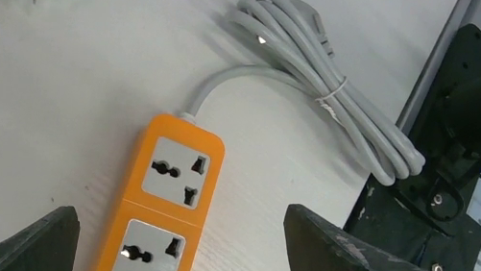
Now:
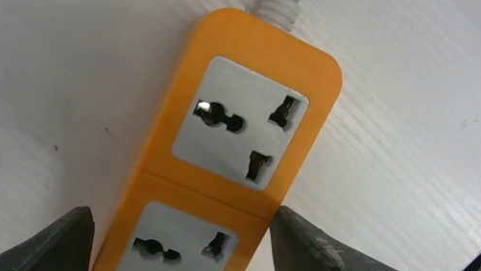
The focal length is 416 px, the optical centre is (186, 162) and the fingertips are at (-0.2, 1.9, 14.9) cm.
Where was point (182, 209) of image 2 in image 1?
[150, 223]
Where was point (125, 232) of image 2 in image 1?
[117, 240]
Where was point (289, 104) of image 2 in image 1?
[200, 161]
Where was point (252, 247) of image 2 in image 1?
[194, 246]
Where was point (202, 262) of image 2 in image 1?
[166, 259]
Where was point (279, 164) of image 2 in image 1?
[201, 194]
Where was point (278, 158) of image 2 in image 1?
[200, 190]
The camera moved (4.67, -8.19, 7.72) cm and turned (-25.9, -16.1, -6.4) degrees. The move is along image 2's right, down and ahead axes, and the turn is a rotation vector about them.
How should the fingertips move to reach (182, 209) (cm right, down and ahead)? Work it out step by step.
Match in image 1: (150, 223)
Lens distortion: small
Corrected for the turn = (150, 223) rotated by (25.9, 16.1, 6.4) degrees = (275, 31)
Shift in y = 31 - 209 = -178 px
Pixels from centre = 31 - 162 = -131 px
Depth = (focal length * move down - pixels from centre * move ahead) / shift = (416 * (-8.19) - (-131) * 7.72) / (-178) = (-3407.04 - (-1011.32)) / (-178) = -2395.72 / (-178) = 13.5 cm
Right of the camera = (x - centre x) * depth / focal length = (182 - 186) * 13.5 / 416 = -0.1 cm
Down from the camera = (y - centre y) * depth / focal length = (209 - 162) * 13.5 / 416 = 1.5 cm
Offset = (right, down, depth) - fingertips = (-0.1, 1.5, 13.5) - (-0.2, 1.9, 14.9) = (0.1, -0.4, -1.4) cm
Is that point where the fingertips would close? maybe
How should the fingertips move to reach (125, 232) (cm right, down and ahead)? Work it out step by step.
Match in image 1: (117, 240)
Lens distortion: small
Corrected for the turn = (117, 240) rotated by (25.9, 16.1, 6.4) degrees = (239, 46)
Shift in y = 46 - 232 = -186 px
Pixels from centre = 46 - 162 = -116 px
Depth = (focal length * move down - pixels from centre * move ahead) / shift = (416 * (-8.19) - (-116) * 7.72) / (-186) = (-3407.04 - (-895.52)) / (-186) = -2511.52 / (-186) = 13.5 cm
Right of the camera = (x - centre x) * depth / focal length = (125 - 186) * 13.5 / 416 = -2.0 cm
Down from the camera = (y - centre y) * depth / focal length = (232 - 162) * 13.5 / 416 = 2.3 cm
Offset = (right, down, depth) - fingertips = (-2.0, 2.3, 13.5) - (-0.2, 1.9, 14.9) = (-1.8, 0.4, -1.4) cm
Is that point where the fingertips would close? yes
